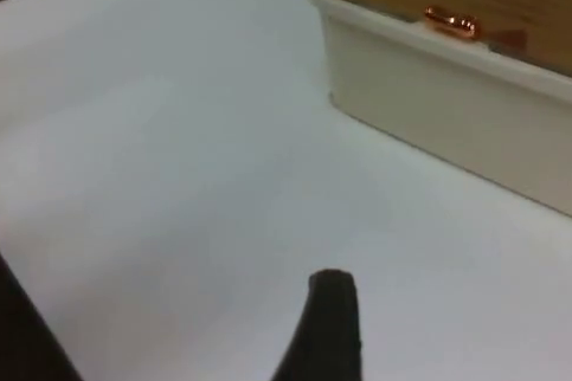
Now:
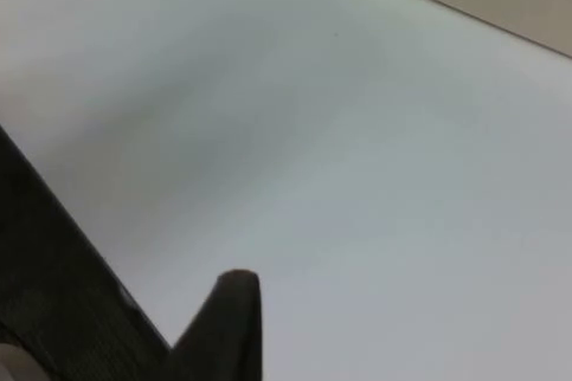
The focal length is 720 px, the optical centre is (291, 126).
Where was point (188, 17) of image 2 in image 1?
[199, 165]
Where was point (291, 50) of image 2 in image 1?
[298, 200]
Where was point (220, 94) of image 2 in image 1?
[228, 242]
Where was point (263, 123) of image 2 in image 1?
[269, 273]
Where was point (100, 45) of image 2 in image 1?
[113, 192]
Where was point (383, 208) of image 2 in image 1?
[388, 365]
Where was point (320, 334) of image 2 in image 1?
out of view
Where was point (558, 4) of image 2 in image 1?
[551, 165]
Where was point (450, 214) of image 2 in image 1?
[455, 373]
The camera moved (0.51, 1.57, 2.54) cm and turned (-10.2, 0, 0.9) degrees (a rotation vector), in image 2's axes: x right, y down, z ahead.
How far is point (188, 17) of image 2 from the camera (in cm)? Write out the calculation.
Match in image 1: (199, 165)
Lens distortion: small
Corrected for the turn = (199, 165) rotated by (10.2, 0, -0.9) degrees = (198, 38)
Shift in y = 38 - 17 = 21 px
Pixels from centre = 38 - 126 = -88 px
Depth = (focal length · move down - pixels from centre · move ahead) / shift = (720 · 1.57 - (-88) · 2.54) / 21 = (1130.4 - (-223.52)) / 21 = 1353.92 / 21 = 64.5 cm
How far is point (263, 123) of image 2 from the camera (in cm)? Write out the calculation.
Match in image 1: (269, 273)
Lens distortion: small
Corrected for the turn = (269, 273) rotated by (10.2, 0, -0.9) degrees = (271, 143)
Shift in y = 143 - 123 = 20 px
Pixels from centre = 143 - 126 = 17 px
Depth = (focal length · move down - pixels from centre · move ahead) / shift = (720 · 1.57 - 17 · 2.54) / 20 = (1130.4 - 43.18) / 20 = 1087.22 / 20 = 54.4 cm
